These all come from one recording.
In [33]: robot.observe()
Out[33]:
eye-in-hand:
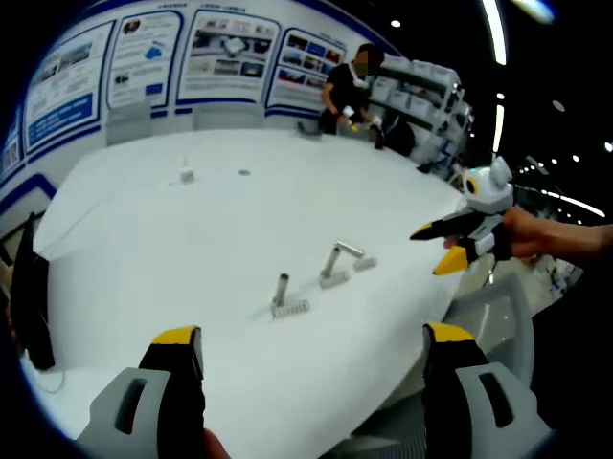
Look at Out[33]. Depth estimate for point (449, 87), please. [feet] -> It's 4.5 ft away.
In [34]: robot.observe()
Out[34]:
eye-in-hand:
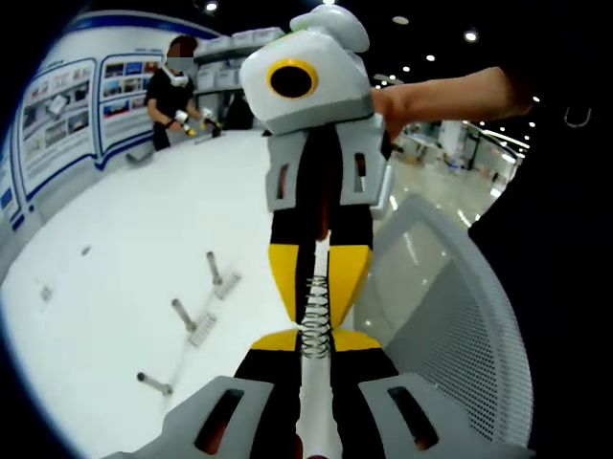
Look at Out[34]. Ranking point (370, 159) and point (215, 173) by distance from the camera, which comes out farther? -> Looks like point (215, 173).
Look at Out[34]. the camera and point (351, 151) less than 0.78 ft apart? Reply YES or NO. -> YES
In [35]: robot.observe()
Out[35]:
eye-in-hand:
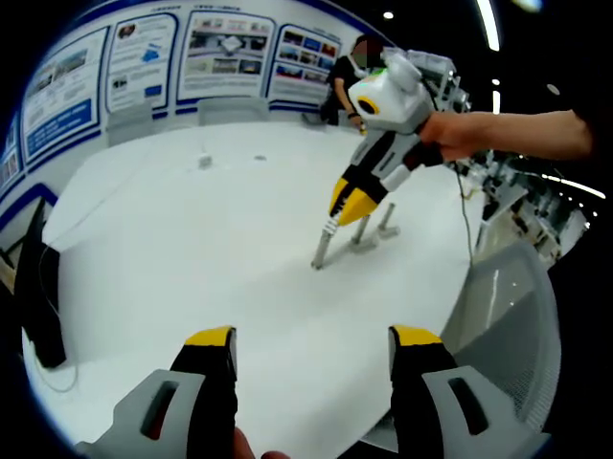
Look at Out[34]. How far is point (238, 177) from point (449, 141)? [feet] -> I get 20.0 ft.
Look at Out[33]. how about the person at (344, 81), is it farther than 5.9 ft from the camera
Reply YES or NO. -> NO
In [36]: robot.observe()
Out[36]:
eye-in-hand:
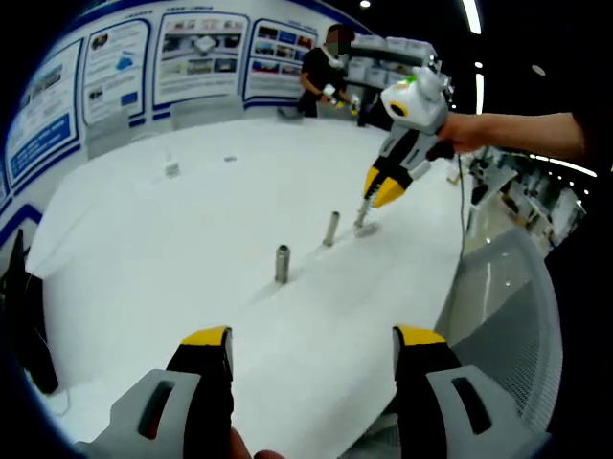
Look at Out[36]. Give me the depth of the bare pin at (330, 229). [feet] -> Maybe 1.0 ft.
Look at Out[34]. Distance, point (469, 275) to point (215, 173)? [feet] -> Approximately 2.5 ft.
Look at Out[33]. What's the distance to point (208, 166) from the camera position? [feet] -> Estimated at 1.8 ft.
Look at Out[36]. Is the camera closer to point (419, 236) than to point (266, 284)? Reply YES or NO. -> NO
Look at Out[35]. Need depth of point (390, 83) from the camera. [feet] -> I'd say 0.5 ft.
